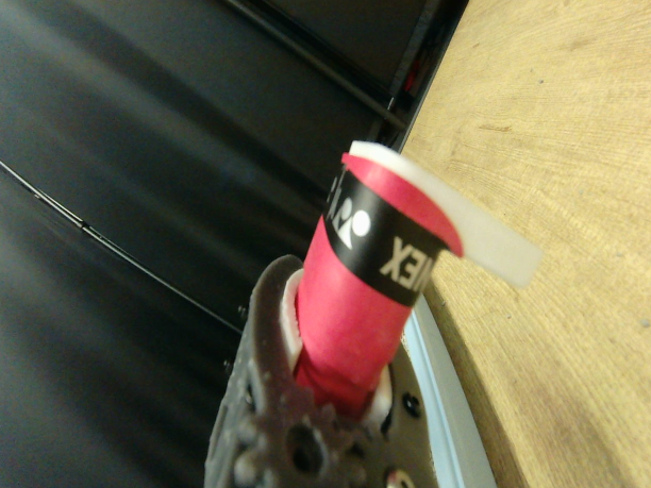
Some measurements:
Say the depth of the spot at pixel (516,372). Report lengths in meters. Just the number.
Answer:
0.170
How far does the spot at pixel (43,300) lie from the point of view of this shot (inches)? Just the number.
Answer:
21.9
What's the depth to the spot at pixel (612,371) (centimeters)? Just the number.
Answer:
12.9
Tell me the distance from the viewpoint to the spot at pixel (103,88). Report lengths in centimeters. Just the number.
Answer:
50.7
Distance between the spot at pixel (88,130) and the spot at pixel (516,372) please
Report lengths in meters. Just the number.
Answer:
0.688
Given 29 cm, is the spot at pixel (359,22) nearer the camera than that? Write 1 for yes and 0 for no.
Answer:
0
